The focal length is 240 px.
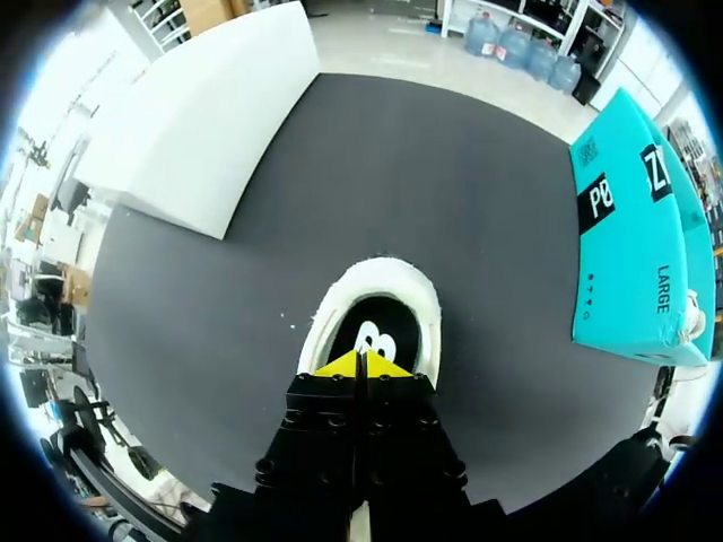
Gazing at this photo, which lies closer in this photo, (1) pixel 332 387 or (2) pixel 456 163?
(1) pixel 332 387

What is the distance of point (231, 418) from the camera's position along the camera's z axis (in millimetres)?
192

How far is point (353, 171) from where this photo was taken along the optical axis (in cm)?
24.0

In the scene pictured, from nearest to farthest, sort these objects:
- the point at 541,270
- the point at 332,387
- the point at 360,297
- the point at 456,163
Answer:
the point at 332,387 < the point at 360,297 < the point at 541,270 < the point at 456,163

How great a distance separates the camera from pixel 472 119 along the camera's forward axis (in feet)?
0.81

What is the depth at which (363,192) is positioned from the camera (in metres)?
0.23

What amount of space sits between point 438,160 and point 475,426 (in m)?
0.28

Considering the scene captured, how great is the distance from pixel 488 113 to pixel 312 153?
246mm

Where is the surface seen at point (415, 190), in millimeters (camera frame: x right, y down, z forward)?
(52, -77, 230)

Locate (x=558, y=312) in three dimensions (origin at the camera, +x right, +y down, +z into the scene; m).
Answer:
(0.210, 0.049, 0.191)

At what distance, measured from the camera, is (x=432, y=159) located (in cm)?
23.7

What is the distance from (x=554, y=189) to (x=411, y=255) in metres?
0.21

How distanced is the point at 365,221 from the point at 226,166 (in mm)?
156

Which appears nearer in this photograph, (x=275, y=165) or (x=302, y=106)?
(x=275, y=165)

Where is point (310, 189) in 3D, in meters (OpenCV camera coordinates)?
(-0.056, -0.082, 0.240)

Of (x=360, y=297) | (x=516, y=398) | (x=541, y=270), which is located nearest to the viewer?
(x=360, y=297)

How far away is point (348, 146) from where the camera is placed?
0.25m

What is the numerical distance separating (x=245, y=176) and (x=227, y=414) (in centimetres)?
27.1

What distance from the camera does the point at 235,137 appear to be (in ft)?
0.64

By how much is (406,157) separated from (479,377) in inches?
9.33

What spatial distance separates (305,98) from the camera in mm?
276

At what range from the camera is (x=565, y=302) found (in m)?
0.19

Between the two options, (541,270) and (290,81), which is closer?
(541,270)
